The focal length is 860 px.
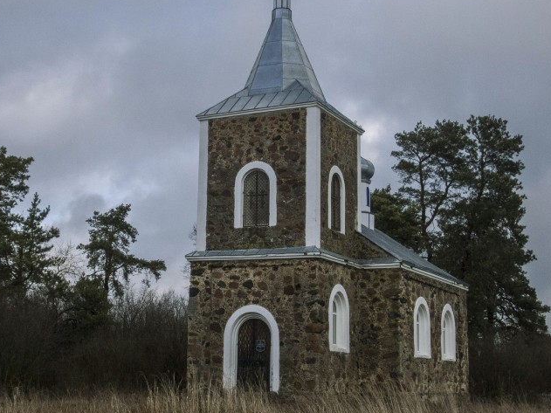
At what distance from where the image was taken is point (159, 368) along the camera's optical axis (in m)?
28.4

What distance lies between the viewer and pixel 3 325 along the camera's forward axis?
23.6 meters

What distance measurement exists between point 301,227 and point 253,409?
910 centimetres

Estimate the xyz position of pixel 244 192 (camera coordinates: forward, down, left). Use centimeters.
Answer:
(2098, -34, 77)

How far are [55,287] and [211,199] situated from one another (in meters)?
16.6

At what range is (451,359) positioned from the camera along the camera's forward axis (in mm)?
25656

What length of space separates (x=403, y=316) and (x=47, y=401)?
10.2 m

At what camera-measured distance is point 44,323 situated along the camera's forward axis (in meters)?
25.7

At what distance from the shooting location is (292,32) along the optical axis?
2361cm

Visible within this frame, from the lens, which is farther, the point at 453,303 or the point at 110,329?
the point at 110,329

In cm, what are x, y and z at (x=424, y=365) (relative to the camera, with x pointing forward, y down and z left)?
(2321, 423, -396)

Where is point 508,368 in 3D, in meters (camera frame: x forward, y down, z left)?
(33.57, 6.22, -8.90)

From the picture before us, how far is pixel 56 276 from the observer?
36.8m

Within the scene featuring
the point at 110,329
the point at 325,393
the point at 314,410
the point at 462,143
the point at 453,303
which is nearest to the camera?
the point at 314,410

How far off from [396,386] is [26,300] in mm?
13919

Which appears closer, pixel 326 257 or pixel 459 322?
pixel 326 257

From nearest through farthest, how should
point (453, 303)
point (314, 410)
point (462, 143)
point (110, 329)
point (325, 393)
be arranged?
point (314, 410) → point (325, 393) → point (453, 303) → point (110, 329) → point (462, 143)

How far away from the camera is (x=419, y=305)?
76.8 feet

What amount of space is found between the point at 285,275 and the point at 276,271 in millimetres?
263

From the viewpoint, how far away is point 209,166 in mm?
21340

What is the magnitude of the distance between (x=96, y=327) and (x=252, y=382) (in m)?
15.7

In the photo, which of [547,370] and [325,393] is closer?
[325,393]

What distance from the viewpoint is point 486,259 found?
127 ft
